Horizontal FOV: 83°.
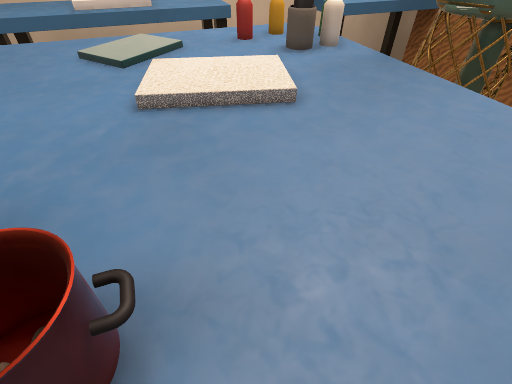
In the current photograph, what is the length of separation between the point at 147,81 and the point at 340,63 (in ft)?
1.680

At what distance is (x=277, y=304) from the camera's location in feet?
0.875

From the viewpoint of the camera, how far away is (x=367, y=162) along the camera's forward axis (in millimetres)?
439

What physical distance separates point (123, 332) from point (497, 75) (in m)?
1.366

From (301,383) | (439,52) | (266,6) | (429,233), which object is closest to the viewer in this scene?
(301,383)

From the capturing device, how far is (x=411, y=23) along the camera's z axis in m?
2.707

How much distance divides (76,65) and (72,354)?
2.736ft

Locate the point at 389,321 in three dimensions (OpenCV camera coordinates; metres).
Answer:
(0.118, 0.114, 0.255)

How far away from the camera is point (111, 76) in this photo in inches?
28.15

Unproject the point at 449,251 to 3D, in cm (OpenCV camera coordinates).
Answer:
(20.9, 6.4, 31.3)

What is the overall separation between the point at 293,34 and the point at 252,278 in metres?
0.810

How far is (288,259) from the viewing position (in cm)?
30.5

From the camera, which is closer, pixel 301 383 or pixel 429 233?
pixel 301 383

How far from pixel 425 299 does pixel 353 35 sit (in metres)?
2.837

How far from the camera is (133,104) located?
1.945 feet

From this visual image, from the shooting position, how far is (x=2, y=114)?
557mm

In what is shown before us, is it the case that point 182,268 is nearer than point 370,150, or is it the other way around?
point 182,268

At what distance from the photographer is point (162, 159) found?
44.4cm

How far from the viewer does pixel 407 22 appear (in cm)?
268.6

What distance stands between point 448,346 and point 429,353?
0.062ft

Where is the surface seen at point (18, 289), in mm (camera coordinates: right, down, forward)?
(-191, 78, 232)

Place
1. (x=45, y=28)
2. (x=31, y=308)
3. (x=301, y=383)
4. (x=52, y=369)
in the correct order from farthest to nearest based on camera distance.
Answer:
(x=45, y=28) → (x=31, y=308) → (x=301, y=383) → (x=52, y=369)

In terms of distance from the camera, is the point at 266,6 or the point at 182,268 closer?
the point at 182,268
